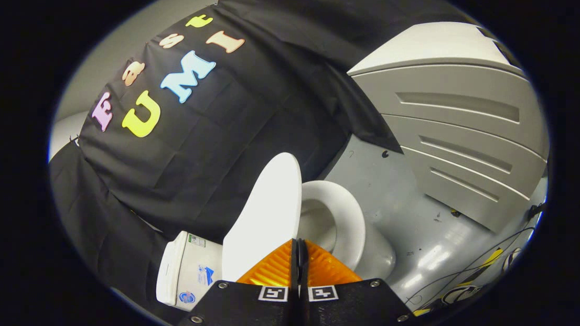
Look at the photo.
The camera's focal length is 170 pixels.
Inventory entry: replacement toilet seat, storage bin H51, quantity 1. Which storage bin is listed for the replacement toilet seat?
H51
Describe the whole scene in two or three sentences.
A fisheye view shows a white toilet with its lid raised, standing on a grey floor in front of a black cloth backdrop with colourful letters on it. A pale unit with drawers stands on the right, with some cables near it. Orange gripper fingers with black-and-white markers reach in from the bottom.
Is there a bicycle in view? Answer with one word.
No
Roughly how far is the white tank at (188, 270) from the grey floor at (413, 220) in the actual scene?
0.779 m.
dist the spot at (330, 156) to the spot at (219, 198)?
0.864 m.
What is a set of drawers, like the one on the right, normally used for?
Storing things
The grey floor at (413, 220) is how far from the camera?
0.498 m.
Which one is more in the foreground, the white tank at (188, 270) or the spot at (330, 156)?
The white tank at (188, 270).
